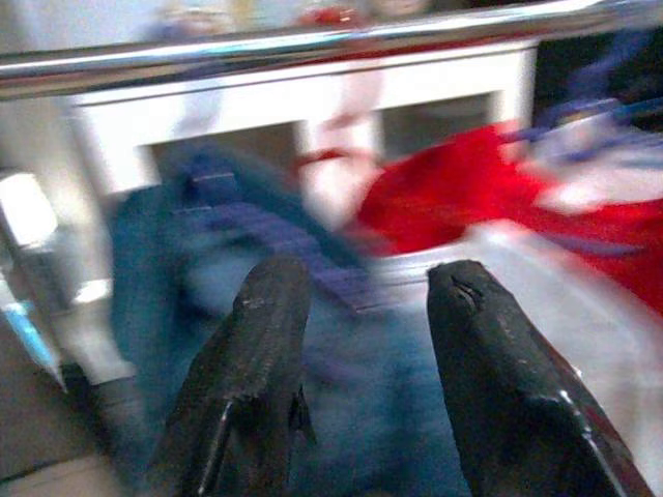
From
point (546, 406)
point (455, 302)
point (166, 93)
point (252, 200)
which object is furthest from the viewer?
point (166, 93)

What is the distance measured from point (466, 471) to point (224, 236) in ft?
0.635

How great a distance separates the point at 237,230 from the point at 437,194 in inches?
7.53

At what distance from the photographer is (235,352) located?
0.214 ft

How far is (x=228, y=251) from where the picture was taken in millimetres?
242

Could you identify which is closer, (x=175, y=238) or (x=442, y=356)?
(x=442, y=356)

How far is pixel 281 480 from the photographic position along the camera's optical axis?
0.069 meters

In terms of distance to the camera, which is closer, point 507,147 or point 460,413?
point 460,413

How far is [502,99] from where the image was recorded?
79.2 cm

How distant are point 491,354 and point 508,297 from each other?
0.015m

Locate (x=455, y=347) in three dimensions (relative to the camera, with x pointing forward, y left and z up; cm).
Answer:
(7.8, -2.2, -1.8)

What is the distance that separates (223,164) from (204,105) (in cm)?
43.3

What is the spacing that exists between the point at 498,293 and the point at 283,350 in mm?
40

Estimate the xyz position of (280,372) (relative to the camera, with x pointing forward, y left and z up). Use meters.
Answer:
(0.067, 0.009, -0.019)

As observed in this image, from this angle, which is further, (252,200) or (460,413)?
(252,200)

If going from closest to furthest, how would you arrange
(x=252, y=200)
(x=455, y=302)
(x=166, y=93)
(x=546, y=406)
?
1. (x=546, y=406)
2. (x=455, y=302)
3. (x=252, y=200)
4. (x=166, y=93)

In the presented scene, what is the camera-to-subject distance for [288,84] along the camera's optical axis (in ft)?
2.096

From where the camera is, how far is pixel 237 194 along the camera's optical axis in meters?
0.234

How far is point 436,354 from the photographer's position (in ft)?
0.292

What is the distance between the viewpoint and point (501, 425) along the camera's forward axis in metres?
0.063

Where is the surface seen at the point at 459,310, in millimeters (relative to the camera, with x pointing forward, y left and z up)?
(77, -22, -11)

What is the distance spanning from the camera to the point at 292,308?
78mm

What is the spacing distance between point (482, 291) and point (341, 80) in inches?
25.52
